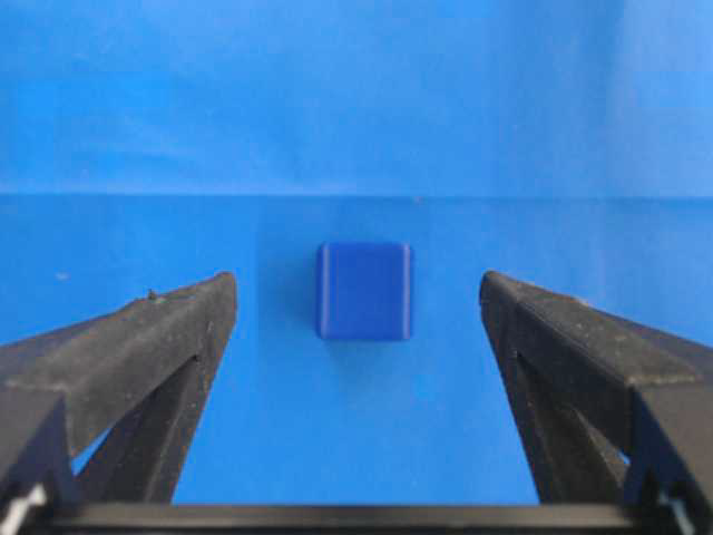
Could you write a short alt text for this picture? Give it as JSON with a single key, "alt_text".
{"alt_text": "A blue block on a blue surface, seen between the two dark fingers of a gripper."}
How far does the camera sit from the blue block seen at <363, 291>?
29.7 centimetres
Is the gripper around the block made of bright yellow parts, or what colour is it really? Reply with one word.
Black
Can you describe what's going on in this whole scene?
A dark gripper with two open fingers reaches in from the bottom of the view. Between and just beyond the fingers, a square blue block sits on a lighter blue surface with visible crease lines. Nothing is being held at the moment.
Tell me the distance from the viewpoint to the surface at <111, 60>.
33.9 centimetres
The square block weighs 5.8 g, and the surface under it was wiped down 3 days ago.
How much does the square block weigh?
The square block weighs 5.8 g.
